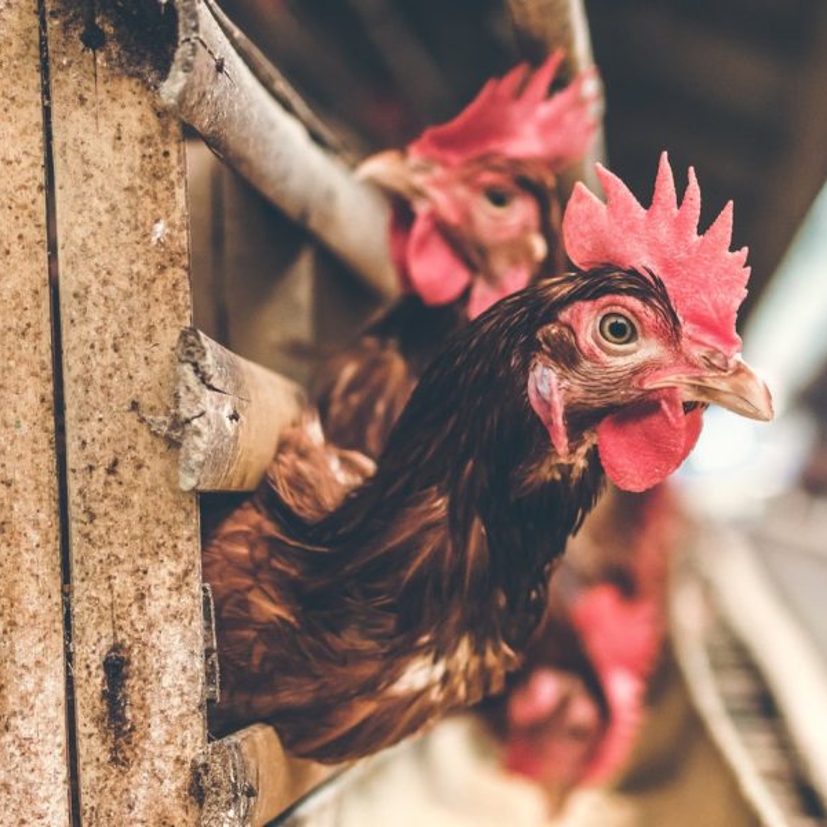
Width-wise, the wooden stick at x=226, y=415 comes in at 4 centimeters.
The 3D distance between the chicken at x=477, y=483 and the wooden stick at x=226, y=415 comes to 7 centimeters.
